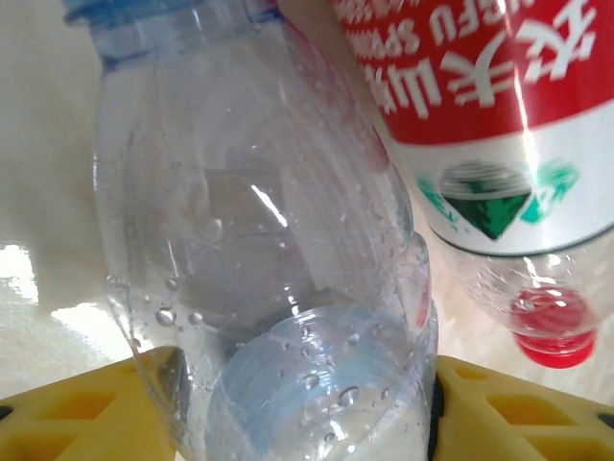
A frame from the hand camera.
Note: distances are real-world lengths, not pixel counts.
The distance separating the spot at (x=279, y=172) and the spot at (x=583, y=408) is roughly 0.092 m.
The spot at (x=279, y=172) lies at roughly 0.118 m from the camera.
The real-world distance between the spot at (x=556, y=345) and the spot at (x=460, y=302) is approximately 0.045 m.
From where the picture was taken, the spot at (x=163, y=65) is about 0.098 m away.
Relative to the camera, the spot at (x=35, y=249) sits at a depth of 0.097 m.
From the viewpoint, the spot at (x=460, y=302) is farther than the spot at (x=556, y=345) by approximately 0.036 m.
